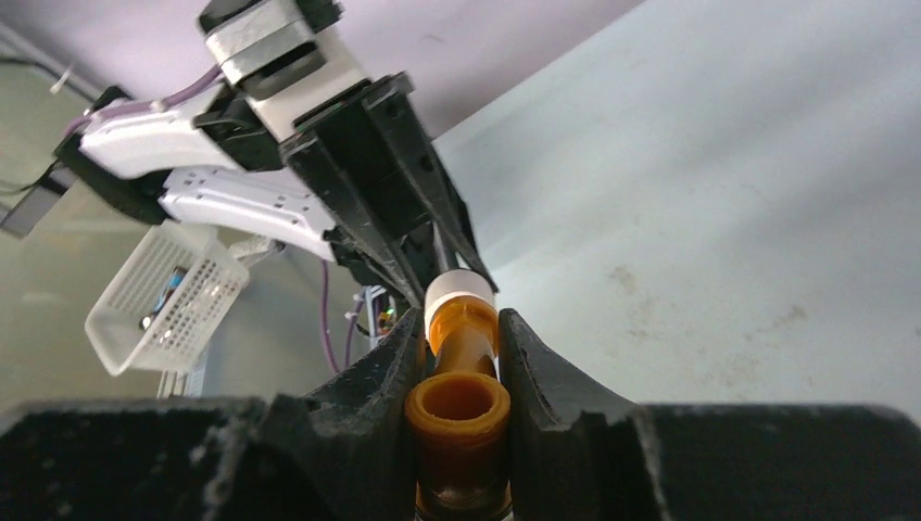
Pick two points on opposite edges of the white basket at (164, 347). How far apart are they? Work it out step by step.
Actual size ≈ 25.2 cm
Opposite edges: (116, 374), (215, 233)
Size in pixels = √((215 - 116)² + (374 - 233)²) = 172 px
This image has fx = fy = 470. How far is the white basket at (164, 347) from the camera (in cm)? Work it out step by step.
Distance from the camera = focal length × actual size / size in pixels = 470 × 25.2 / 172 = 68.9 cm
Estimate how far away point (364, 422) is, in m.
0.065
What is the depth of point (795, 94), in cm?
47.0
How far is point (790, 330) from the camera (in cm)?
36.6
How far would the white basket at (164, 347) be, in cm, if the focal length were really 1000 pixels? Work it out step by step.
Distance from the camera = focal length × actual size / size in pixels = 1000 × 25.2 / 172 = 146.5 cm
